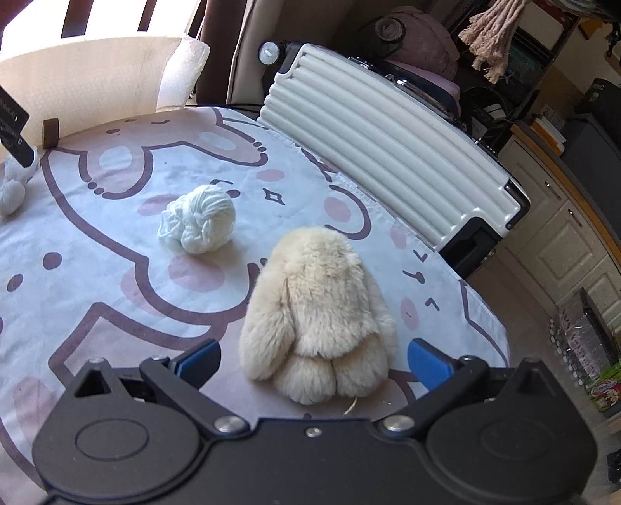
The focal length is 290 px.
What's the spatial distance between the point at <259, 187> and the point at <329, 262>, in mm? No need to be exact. about 203 mm
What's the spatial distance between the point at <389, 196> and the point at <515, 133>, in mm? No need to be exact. about 907 mm
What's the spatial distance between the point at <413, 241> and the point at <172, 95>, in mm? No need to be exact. about 513 mm
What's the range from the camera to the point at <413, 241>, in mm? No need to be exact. about 432 mm
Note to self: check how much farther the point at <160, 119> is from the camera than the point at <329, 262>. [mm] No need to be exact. about 180 mm
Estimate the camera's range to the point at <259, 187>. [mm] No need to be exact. about 368 mm
